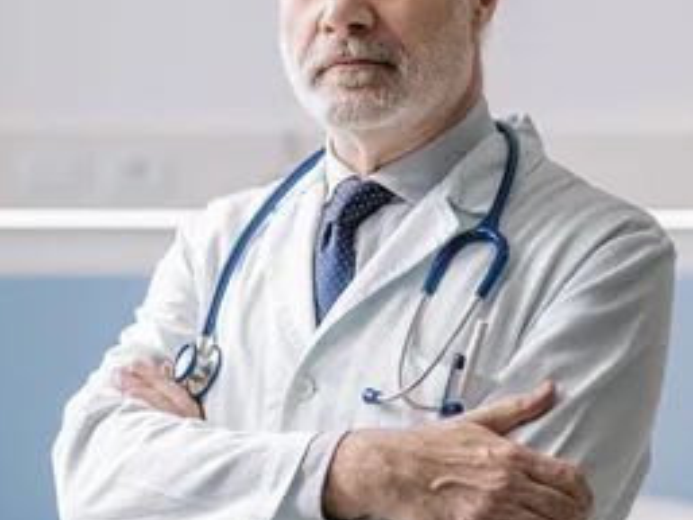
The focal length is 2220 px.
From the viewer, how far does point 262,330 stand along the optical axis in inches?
77.1

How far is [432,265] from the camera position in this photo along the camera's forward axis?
73.6 inches

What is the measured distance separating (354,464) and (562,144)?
259 centimetres

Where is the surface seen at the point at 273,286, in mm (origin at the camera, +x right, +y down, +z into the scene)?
(-65, 24, 1980)

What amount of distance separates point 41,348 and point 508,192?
7.83 feet

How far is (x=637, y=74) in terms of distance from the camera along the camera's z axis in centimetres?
432

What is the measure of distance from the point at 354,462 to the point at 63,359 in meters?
2.52

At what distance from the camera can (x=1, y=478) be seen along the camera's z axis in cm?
416

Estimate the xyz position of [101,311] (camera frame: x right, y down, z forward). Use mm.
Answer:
(-465, 97, 4184)

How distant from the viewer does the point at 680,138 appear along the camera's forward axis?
14.0 feet

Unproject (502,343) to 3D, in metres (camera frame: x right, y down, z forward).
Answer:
(0.13, 0.07, 1.83)

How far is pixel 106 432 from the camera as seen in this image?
6.31 feet

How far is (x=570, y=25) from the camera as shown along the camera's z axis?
4.31 m

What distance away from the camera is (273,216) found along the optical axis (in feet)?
6.76

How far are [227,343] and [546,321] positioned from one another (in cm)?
32

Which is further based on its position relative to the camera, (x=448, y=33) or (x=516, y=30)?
(x=516, y=30)

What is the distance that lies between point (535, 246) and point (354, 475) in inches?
10.7

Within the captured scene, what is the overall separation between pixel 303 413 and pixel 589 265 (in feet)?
0.89

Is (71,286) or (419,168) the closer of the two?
(419,168)

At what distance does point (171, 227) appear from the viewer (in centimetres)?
418

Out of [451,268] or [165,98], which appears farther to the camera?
[165,98]
